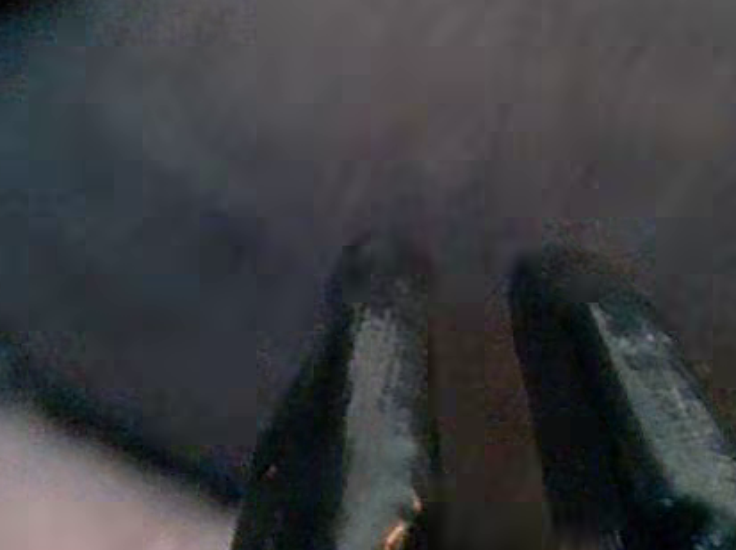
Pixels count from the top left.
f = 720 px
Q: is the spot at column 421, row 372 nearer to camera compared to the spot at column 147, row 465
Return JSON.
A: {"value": true}
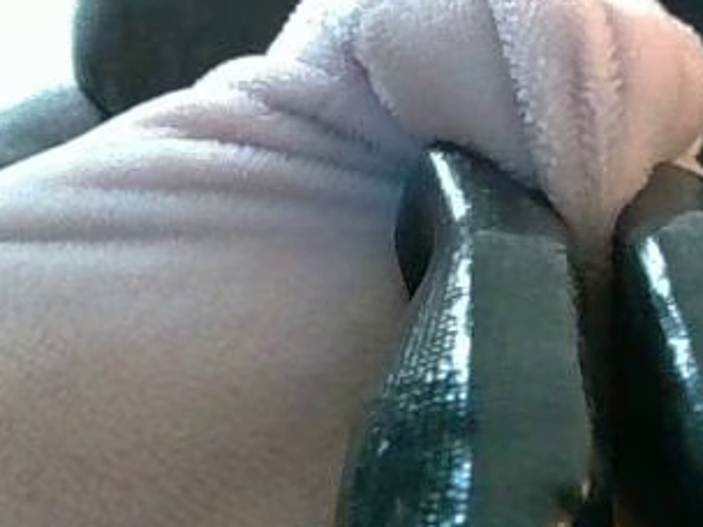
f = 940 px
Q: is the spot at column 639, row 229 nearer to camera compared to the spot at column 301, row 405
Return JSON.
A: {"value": true}
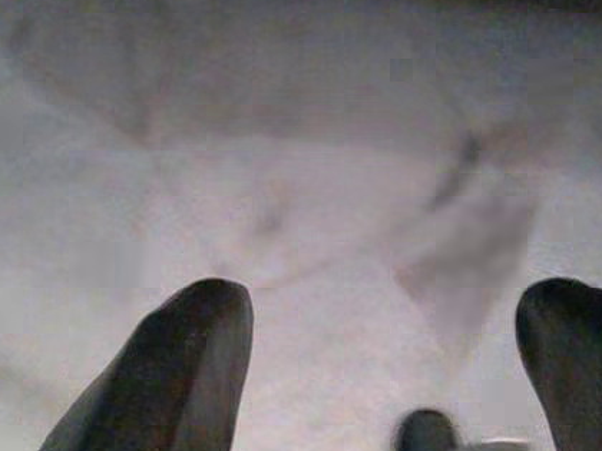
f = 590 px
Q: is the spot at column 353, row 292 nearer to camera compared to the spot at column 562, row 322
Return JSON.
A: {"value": false}
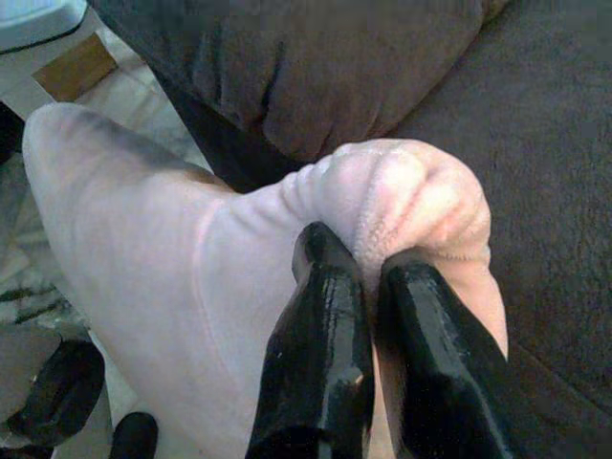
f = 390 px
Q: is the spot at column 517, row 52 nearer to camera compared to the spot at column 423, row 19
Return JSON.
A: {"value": false}
